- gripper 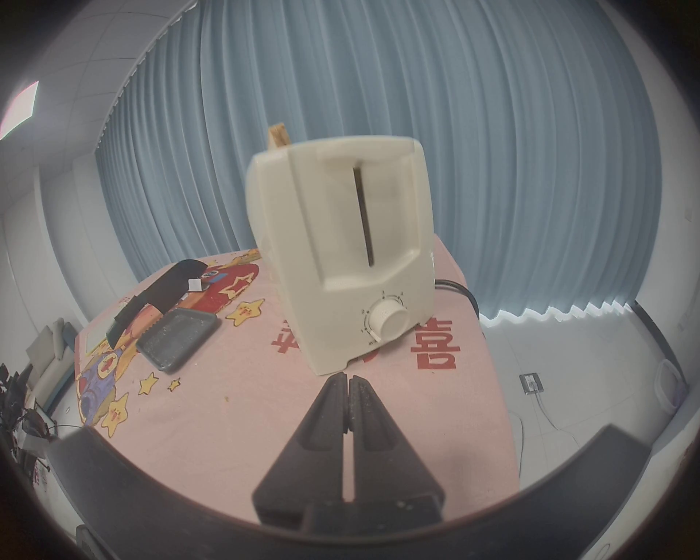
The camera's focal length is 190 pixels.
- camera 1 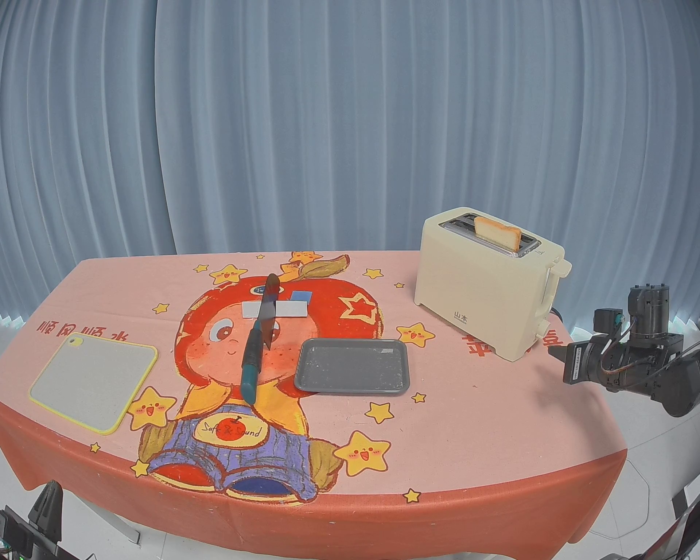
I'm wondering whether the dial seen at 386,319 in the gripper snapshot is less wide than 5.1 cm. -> Yep.
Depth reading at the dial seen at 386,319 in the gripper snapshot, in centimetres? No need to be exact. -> 13 cm.
